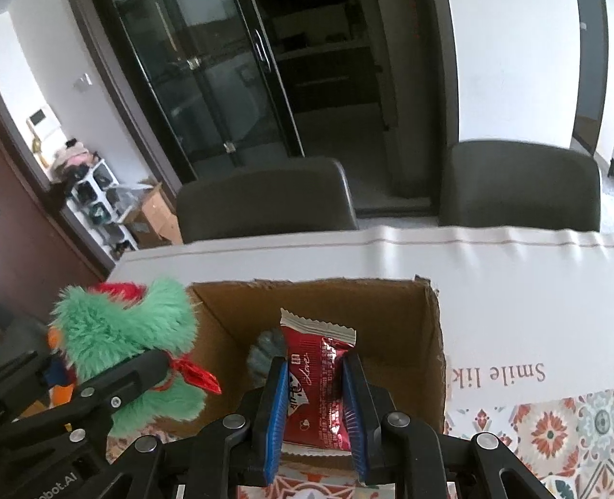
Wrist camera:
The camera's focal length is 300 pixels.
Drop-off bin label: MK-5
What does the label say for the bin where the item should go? The drop-off bin is labelled MK-5.
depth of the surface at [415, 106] 123.7 cm
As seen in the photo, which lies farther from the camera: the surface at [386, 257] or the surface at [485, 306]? the surface at [386, 257]
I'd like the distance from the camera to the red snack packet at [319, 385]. 10.6 cm
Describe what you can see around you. Your blue-tipped gripper is holding a shiny red packet at an open cardboard box on a covered table. A fluffy green item with red parts is beside the box, near another black robot arm. Behind the table are two dark chairs and a dark-framed glass door, with a cluttered white rack off to the left.
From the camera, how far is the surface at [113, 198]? 146.7 cm
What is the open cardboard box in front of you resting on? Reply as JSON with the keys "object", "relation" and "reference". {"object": "cardboard box", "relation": "on", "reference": "table"}
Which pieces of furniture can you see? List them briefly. Table, two chairs, white rack
